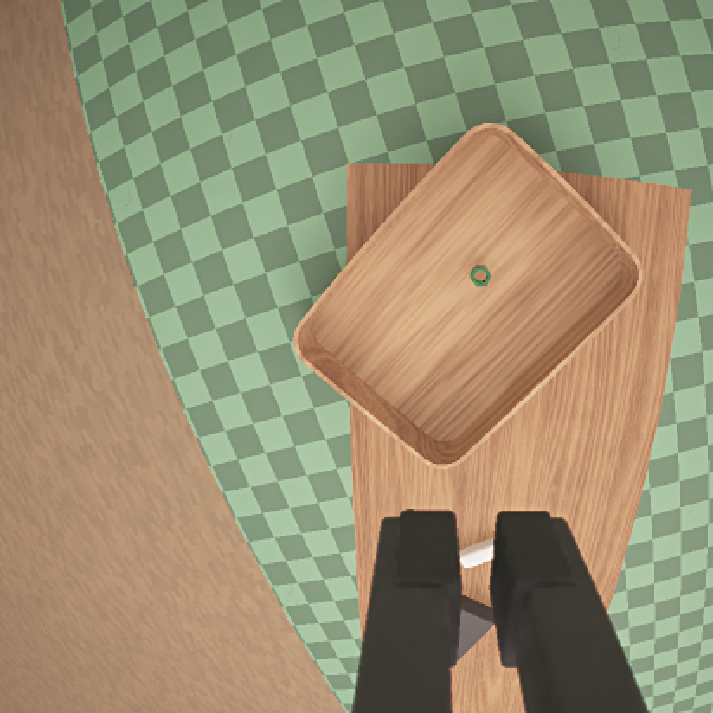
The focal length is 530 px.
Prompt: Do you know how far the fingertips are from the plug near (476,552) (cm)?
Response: 33.5 centimetres

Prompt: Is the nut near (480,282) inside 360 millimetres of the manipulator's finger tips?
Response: Yes

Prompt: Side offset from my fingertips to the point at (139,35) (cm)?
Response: Left 22.5 centimetres

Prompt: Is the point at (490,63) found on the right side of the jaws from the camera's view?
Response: Yes

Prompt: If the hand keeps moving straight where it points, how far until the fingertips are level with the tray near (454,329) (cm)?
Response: 27.5 centimetres

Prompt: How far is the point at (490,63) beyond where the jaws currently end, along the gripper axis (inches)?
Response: 10.3 inches

